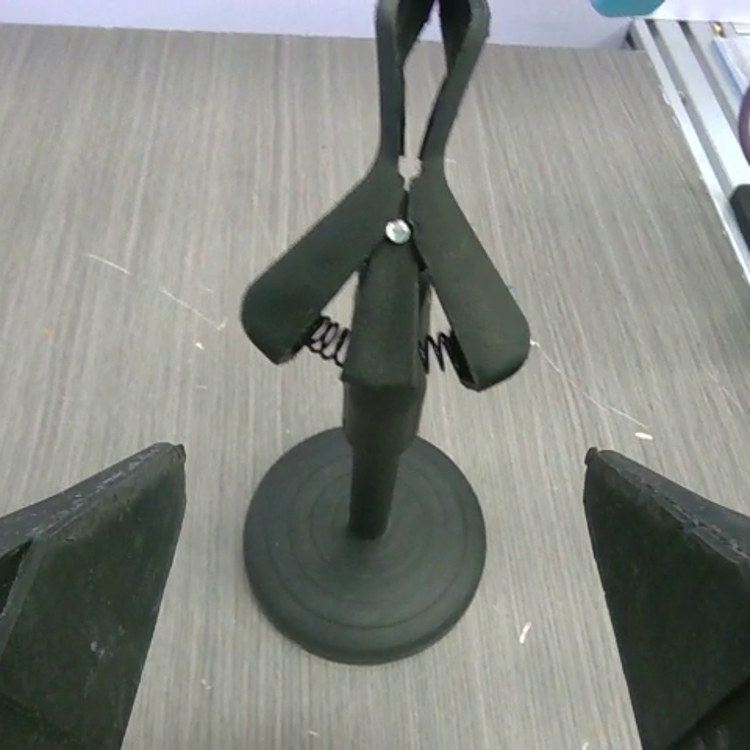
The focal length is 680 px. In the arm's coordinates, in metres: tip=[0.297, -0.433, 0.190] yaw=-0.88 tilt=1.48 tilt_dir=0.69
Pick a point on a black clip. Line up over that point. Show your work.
Black clip: pixel (392, 217)
Going straight down, the gripper lands at: (383, 459)
Error right in the image ≈ 0.000 m
Error up in the image ≈ 0.018 m
Image right, in the arm's axes = (cos(yaw), sin(yaw)) = (cos(-0.88), sin(-0.88)) = (0.637, -0.771)
Image up, in the arm's axes = (-sin(yaw), cos(yaw)) = (0.771, 0.637)
Move = error right * image right + error up * image up = 0.000 * (0.637, -0.771) + 0.018 * (0.771, 0.637) = (0.014, 0.011) m
Goal = tip + move = (0.297, -0.433) + (0.014, 0.011) = (0.311, -0.422) m
Distance to move = sqrt(0.014^2 + 0.011^2) = 0.018 m
Lined up already (within 0.02 m)? 0.018 < 0.02, so yes
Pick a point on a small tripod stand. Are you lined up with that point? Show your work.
Small tripod stand: pixel (364, 535)
Going straight down, the gripper lands at: (383, 459)
Error right in the image ≈ -0.005 m
Error up in the image ≈ 0.039 m, after correcting for the viewing angle (in raw pixels, the point is below the landing spot)
Image right, in the arm's axes = (cos(yaw), sin(yaw)) = (cos(-0.88), sin(-0.88)) = (0.637, -0.771)
Image up, in the arm's axes = (-sin(yaw), cos(yaw)) = (0.771, 0.637)
Move = error right * image right + error up * image up = -0.005 * (0.637, -0.771) + 0.039 * (0.771, 0.637) = (0.027, 0.029) m
Goal = tip + move = (0.297, -0.433) + (0.027, 0.029) = (0.324, -0.404) m
Distance to move = sqrt(0.027^2 + 0.029^2) = 0.040 m
Lined up (within 0.02 m)? 0.040 >= 0.02, so no
